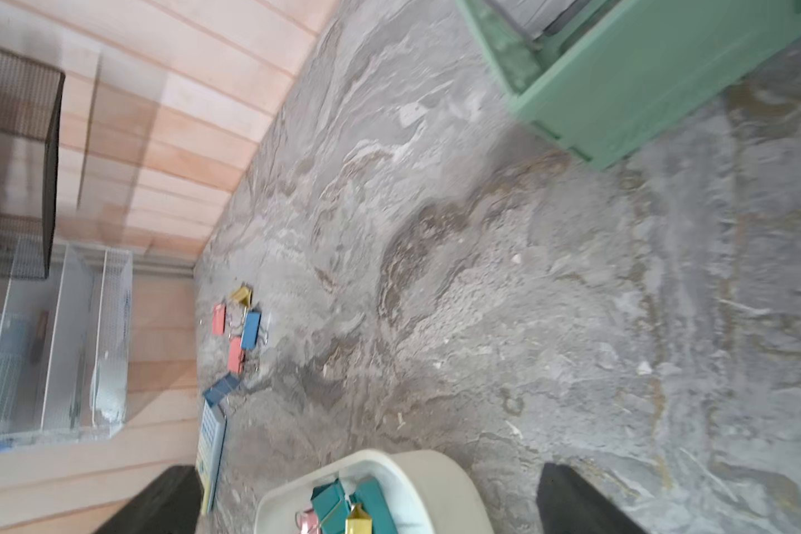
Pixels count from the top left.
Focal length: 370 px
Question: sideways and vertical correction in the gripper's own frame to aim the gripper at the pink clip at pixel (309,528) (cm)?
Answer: Shift 6.1 cm left and 27.4 cm down.

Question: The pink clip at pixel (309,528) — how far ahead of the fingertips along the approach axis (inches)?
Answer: 6.0 in in the pointing direction.

